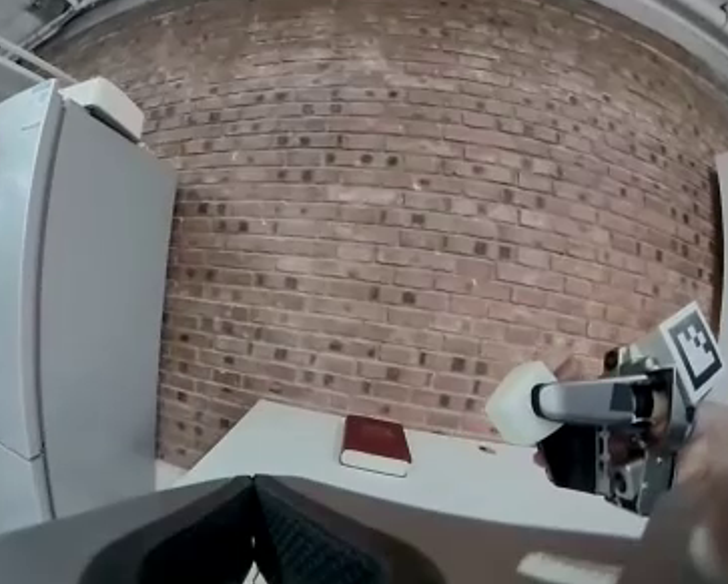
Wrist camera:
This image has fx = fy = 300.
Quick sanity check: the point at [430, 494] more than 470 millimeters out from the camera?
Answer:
Yes.
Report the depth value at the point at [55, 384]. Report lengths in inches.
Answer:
16.7 inches.
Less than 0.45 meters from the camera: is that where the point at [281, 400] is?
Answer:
No.
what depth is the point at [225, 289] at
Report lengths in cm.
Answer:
95.5 centimeters.
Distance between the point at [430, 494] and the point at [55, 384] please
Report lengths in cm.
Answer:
91.4 centimeters.
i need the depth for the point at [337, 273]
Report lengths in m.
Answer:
0.971 meters.
